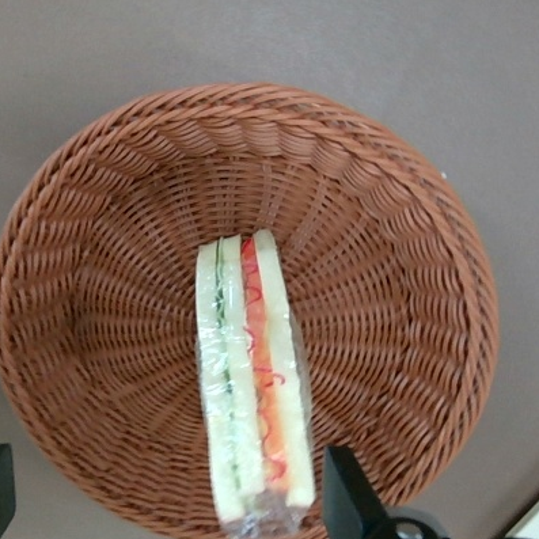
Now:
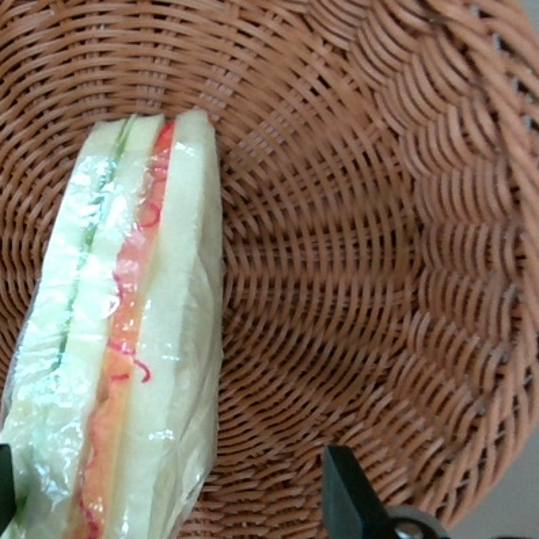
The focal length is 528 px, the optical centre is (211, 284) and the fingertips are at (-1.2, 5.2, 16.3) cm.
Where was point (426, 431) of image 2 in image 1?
[433, 394]
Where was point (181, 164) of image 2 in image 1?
[265, 264]
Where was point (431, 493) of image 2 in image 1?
[443, 431]
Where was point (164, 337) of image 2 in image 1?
[286, 357]
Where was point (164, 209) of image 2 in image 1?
[264, 290]
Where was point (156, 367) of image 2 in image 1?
[287, 374]
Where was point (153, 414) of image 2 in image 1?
[294, 399]
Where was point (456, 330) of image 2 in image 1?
[437, 328]
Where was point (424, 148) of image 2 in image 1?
[395, 227]
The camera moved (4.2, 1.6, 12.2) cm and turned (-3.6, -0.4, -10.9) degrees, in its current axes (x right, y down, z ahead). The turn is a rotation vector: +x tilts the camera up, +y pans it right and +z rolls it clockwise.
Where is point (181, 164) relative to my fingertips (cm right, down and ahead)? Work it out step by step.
Same point in image 1: (265, 264)
Lens distortion: small
Corrected for the turn = (265, 264) rotated by (3.6, 0.4, 10.9) degrees = (275, 242)
Disparity in x = 275 - 181 = 94 px
Pixels from centre = 275 - 211 = 64 px
Depth = (focal length · move right - pixels from centre · move ahead) / disparity = (528 · 4.2 - 64 · 12.2) / 94 = (2217.6 - 780.8) / 94 = 1436.8 / 94 = 15.3 cm
Right of the camera = (x - centre x) · depth / focal length = (181 - 211) · 15.3 / 528 = -0.9 cm
Down from the camera = (y - centre y) · depth / focal length = (164 - 284) · 15.3 / 528 = -3.5 cm
From the fingertips = (right, down, depth) - fingertips = (-0.9, -3.5, 15.3) - (-1.2, 5.2, 16.3) = (0.3, -8.7, -1.0) cm
Between the fingers? no
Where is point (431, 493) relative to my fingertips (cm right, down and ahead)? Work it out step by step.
Same point in image 1: (443, 431)
Lens distortion: small
Corrected for the turn = (443, 431) rotated by (3.6, 0.4, 10.9) degrees = (415, 437)
Disparity in y = 437 - 493 = -56 px
Pixels from centre = 437 - 284 = 153 px
Depth = (focal length · move down - pixels from centre · move ahead) / disparity = (528 · 1.6 - 153 · 12.2) / (-56) = (844.8 - 1866.6) / (-56) = -1021.8 / (-56) = 18.2 cm
Right of the camera = (x - centre x) · depth / focal length = (431 - 211) · 18.2 / 528 = 7.6 cm
Down from the camera = (y - centre y) · depth / focal length = (493 - 284) · 18.2 / 528 = 7.2 cm
From the fingertips = (right, down, depth) - fingertips = (7.6, 7.2, 18.2) - (-1.2, 5.2, 16.3) = (8.8, 2.0, 1.9) cm
Between the fingers? no
